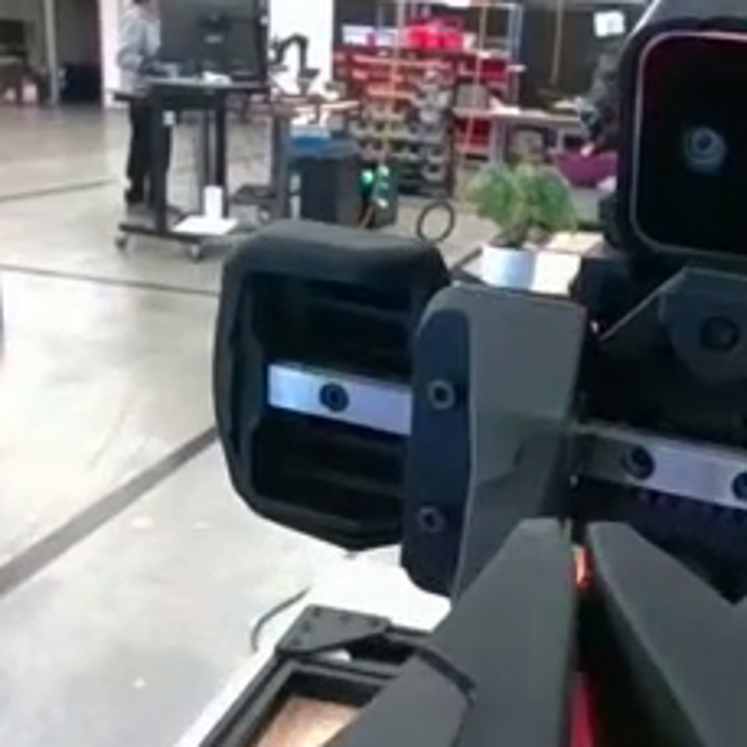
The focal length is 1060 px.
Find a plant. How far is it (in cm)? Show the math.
Location: (517, 190)
Endpoints: (479, 216), (565, 185)
Size in the image = √((565 - 479)² + (216 - 185)²) = 91 px
Actual size ≈ 16.2 cm
Distance = focal length × actual size / size in the image = 1060 × 16.2 / 91 = 188.7 cm
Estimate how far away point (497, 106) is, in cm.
528.6
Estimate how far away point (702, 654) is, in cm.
7.6
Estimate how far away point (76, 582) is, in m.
2.500
